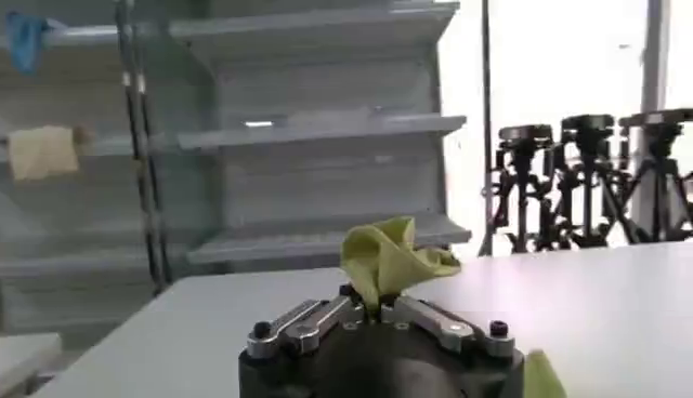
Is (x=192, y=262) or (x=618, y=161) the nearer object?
(x=192, y=262)

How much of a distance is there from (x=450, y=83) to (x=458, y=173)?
14.77 inches

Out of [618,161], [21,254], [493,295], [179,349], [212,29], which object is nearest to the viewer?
[179,349]

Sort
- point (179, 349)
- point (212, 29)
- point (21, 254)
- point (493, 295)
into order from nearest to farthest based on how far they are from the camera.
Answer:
1. point (179, 349)
2. point (493, 295)
3. point (212, 29)
4. point (21, 254)

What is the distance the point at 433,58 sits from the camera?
56.56 inches

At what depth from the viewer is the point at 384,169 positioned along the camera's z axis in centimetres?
145.7

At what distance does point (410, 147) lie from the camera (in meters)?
1.45

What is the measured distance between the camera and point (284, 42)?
1.23 m

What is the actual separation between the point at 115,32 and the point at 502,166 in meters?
1.35

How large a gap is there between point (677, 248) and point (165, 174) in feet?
4.02

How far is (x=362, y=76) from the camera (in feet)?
4.73

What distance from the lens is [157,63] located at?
103.6 cm

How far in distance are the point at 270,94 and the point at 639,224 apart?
1591 millimetres

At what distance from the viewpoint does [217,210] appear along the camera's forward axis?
1443 mm

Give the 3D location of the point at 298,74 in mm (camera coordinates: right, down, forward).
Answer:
(-198, -521, 1435)

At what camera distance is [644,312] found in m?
0.44

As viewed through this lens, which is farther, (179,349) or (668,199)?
(668,199)

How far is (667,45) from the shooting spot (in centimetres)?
161.9

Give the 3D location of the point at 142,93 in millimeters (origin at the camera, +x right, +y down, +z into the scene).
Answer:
(-556, -298, 961)

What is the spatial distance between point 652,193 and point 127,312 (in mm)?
2192

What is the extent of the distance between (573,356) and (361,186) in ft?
3.74

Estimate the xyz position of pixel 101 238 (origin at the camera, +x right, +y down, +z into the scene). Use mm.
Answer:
(-964, 137, 1387)

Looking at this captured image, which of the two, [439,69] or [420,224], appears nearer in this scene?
[420,224]
